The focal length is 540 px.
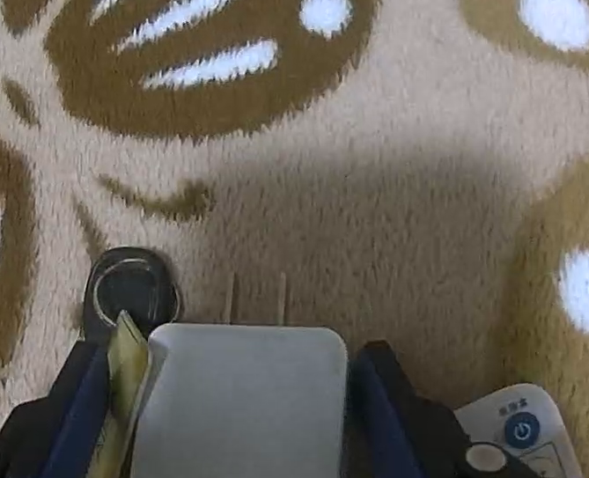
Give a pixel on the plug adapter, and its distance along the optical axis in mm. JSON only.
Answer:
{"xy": [242, 459], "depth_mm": 96}

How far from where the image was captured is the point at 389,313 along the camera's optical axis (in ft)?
0.425

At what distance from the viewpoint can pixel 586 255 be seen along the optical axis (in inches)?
4.90

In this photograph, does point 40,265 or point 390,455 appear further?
point 40,265

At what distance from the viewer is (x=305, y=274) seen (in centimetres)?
13.6

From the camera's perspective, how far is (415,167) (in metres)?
0.140

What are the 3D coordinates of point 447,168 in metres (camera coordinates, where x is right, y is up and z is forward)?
(0.040, 0.018, 0.138)

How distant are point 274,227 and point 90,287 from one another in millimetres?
55

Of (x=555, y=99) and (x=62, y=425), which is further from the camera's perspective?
(x=555, y=99)

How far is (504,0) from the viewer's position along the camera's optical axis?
0.493ft

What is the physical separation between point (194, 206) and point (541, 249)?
93mm

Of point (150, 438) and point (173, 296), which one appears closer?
point (150, 438)

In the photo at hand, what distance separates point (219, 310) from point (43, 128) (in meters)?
0.090

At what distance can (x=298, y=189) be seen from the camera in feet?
0.472

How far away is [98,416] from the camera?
0.303ft

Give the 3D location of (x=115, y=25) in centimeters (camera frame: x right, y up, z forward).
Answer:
(-6.2, 7.5, 17.3)

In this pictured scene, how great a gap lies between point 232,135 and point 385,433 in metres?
0.096

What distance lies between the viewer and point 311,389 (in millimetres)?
101
